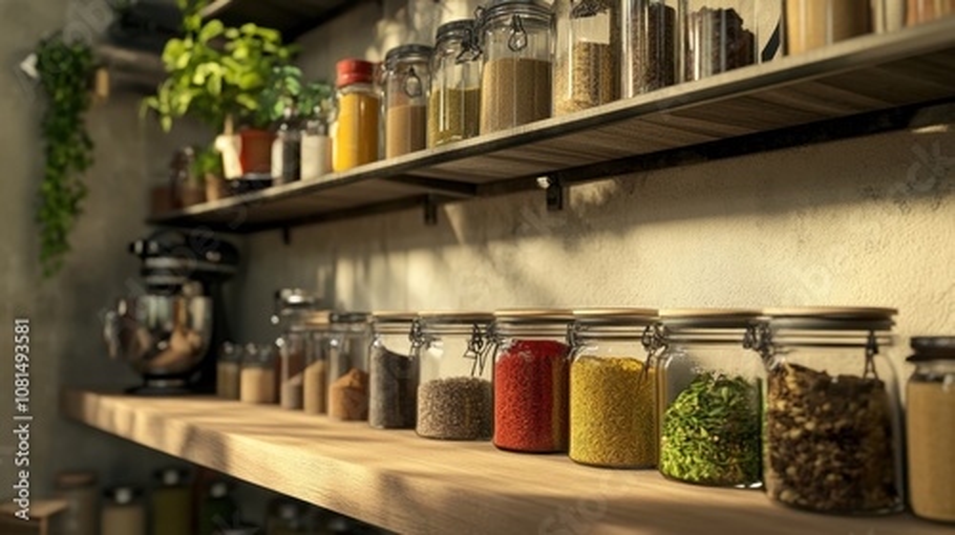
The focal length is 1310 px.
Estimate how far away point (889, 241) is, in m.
1.387
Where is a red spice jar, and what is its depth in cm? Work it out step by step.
Location: (531, 379)
Endpoints: (531, 310), (531, 451)
Apparent size = 451 - 310 = 141 px
True size: about 16.1 cm
Depth = focal length * true size / apparent size = 1310 * 16.1 / 141 = 149.6 cm
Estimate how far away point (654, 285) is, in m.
1.587
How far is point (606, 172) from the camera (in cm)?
163.5
